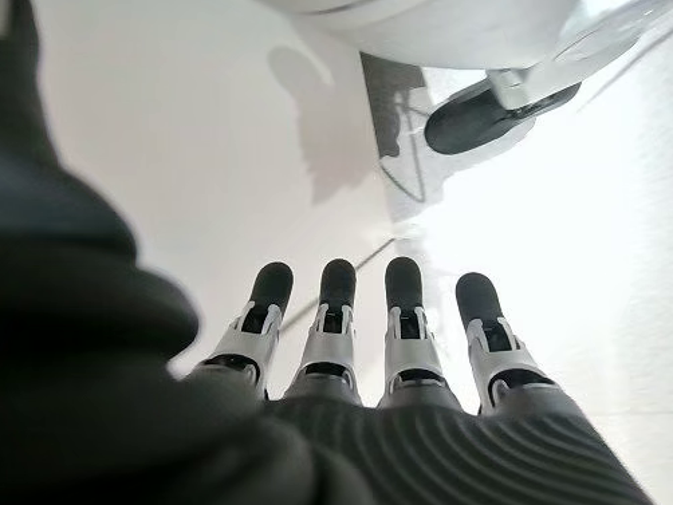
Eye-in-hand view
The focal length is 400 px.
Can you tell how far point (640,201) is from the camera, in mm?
487 mm
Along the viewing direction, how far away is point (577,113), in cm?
49.3 cm
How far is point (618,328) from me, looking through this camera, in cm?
51.7 cm
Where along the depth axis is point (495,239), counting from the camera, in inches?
21.5 in
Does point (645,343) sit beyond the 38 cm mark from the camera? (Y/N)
Y
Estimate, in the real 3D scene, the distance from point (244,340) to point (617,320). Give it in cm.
57.3 cm
